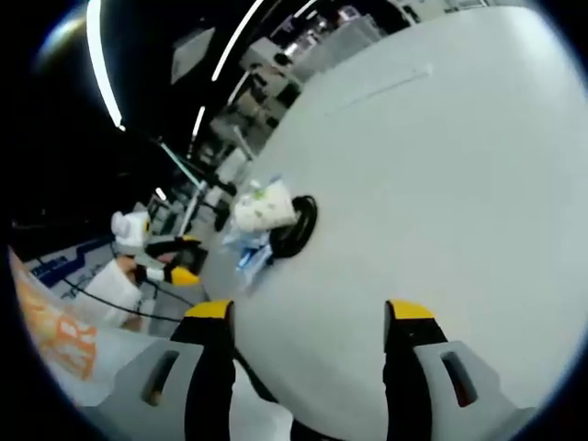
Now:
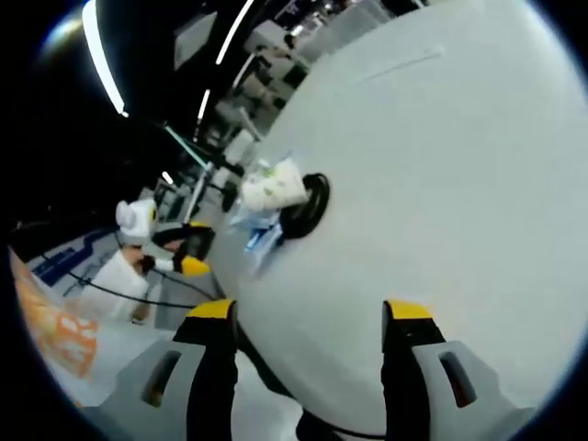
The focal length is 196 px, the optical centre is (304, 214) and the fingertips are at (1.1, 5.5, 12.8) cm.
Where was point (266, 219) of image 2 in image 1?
[257, 239]
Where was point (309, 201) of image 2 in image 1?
[297, 223]
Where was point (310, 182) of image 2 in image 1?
[299, 204]
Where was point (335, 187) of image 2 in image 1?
[323, 209]
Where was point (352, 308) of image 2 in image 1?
[341, 322]
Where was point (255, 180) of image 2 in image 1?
[247, 202]
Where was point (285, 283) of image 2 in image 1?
[276, 300]
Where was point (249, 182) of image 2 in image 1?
[241, 204]
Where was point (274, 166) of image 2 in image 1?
[265, 189]
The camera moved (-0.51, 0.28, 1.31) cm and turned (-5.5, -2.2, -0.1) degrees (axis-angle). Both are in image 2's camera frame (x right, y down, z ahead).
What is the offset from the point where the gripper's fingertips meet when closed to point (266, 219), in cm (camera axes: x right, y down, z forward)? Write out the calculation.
Same point in image 1: (257, 239)
Lens distortion: small
With the camera's turn undone = (257, 239) rotated by (5.5, 2.2, 0.1) degrees = (265, 220)
Shift in x = 265 - 266 = -1 px, too small to triangulate
Estimated depth ≈ 28.5 cm
Right of the camera = (x - centre x) × depth / focal length = (266 - 304) × 28.5 / 196 = -5.5 cm
Down from the camera = (y - centre y) × depth / focal length = (219 - 214) × 28.5 / 196 = 0.7 cm
From the fingertips = (right, down, depth) - fingertips = (-5.5, 0.7, 28.5) - (1.1, 5.5, 12.8) = (-6.6, -4.8, 15.7) cm
Between the fingers? no
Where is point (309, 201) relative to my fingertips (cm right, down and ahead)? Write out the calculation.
Same point in image 1: (297, 223)
Lens distortion: small
With the camera's turn undone = (297, 223) rotated by (5.5, 2.2, 0.1) degrees = (305, 204)
Shift in x = 305 - 309 = -4 px, too small to triangulate
Estimated depth ≈ 27.9 cm
Right of the camera = (x - centre x) × depth / focal length = (309 - 304) × 27.9 / 196 = 0.7 cm
Down from the camera = (y - centre y) × depth / focal length = (201 - 214) × 27.9 / 196 = -1.9 cm
From the fingertips = (right, down, depth) - fingertips = (0.7, -1.9, 27.9) - (1.1, 5.5, 12.8) = (-0.4, -7.4, 15.1) cm
Between the fingers? no
